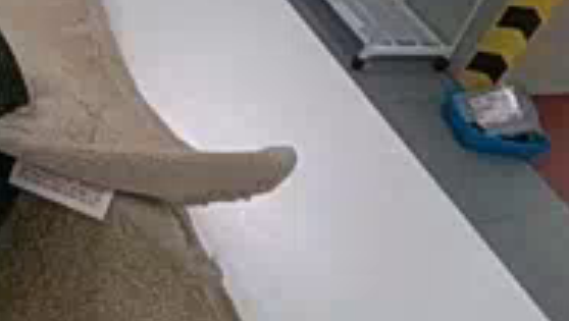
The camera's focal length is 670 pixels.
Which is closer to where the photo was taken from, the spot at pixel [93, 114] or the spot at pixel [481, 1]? the spot at pixel [93, 114]
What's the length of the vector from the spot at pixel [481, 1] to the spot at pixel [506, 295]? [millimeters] 2019 mm
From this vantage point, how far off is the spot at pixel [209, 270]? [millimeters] 283 mm
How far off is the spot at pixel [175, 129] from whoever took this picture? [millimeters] 367 mm
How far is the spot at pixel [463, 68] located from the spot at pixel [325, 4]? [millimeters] 534 mm
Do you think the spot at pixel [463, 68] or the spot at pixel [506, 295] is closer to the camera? the spot at pixel [506, 295]
